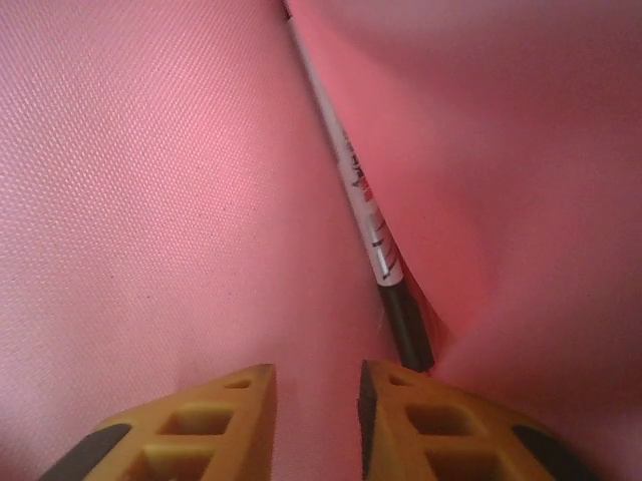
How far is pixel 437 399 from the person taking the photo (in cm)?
7.3

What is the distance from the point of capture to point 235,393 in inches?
2.94

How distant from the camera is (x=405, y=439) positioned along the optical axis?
0.198 feet

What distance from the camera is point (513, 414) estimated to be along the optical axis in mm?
67

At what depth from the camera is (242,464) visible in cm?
5.6

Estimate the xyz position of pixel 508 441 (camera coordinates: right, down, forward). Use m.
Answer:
(0.029, 0.031, 0.060)

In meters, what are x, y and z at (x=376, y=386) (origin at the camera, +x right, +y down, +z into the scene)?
(0.012, 0.030, 0.079)

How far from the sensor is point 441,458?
0.059 metres

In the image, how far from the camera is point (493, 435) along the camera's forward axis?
0.201ft

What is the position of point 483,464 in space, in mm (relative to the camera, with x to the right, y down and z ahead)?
(25, 35, 60)

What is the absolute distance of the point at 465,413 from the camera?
70 mm

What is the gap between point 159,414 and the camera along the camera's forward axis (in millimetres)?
68
